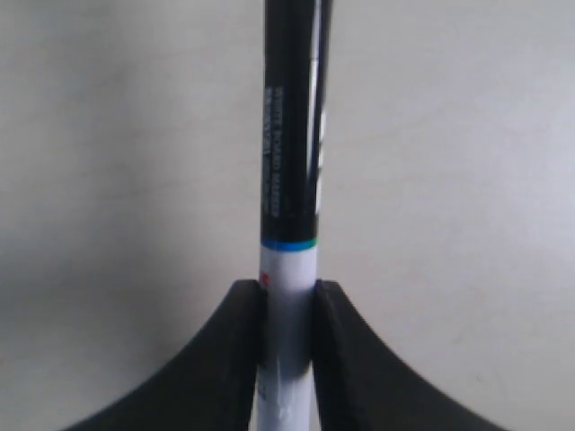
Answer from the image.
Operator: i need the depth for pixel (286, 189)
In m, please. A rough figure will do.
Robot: 0.10 m
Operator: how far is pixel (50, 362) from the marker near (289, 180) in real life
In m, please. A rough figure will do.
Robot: 0.10 m
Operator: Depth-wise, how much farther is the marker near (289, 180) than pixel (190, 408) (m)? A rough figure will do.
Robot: 0.03 m
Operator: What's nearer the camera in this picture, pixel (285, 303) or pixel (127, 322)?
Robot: pixel (285, 303)
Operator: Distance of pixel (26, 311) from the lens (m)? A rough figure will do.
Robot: 0.13 m
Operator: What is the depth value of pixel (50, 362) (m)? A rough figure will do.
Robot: 0.14 m
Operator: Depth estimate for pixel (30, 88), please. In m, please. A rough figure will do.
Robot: 0.12 m
